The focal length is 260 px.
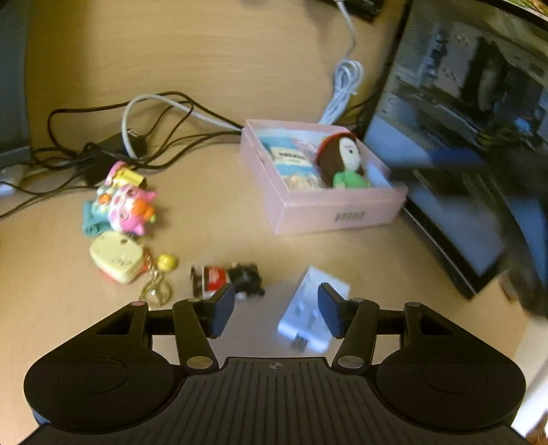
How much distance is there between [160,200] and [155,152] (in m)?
0.123

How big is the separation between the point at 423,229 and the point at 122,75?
511 millimetres

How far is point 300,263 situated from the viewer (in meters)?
0.279

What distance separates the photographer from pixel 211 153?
0.402 m

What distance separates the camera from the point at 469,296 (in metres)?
0.290

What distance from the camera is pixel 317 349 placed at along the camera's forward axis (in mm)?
200

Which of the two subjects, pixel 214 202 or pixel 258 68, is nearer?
pixel 214 202

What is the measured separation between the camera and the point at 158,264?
22.3 centimetres

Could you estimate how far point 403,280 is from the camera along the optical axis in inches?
11.64

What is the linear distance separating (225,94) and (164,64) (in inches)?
4.52

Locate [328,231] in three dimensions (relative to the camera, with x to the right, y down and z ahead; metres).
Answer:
(0.067, 0.006, 0.329)

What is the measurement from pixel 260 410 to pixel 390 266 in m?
0.305

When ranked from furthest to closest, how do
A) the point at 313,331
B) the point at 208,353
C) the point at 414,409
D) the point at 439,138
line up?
the point at 439,138, the point at 313,331, the point at 208,353, the point at 414,409

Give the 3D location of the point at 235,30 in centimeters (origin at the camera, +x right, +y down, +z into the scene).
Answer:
(-6.1, -29.4, 29.8)

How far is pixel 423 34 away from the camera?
0.887 ft

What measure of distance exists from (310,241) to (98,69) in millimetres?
386

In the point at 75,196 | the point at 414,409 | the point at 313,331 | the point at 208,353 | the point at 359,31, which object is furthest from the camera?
the point at 359,31

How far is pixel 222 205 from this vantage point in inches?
12.49

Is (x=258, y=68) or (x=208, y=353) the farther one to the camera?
(x=258, y=68)

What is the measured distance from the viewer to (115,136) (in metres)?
0.314

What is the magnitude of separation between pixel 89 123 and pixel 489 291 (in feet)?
2.344

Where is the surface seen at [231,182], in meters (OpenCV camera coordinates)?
(-0.065, -0.063, 0.357)

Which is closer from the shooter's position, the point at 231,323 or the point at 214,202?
the point at 231,323
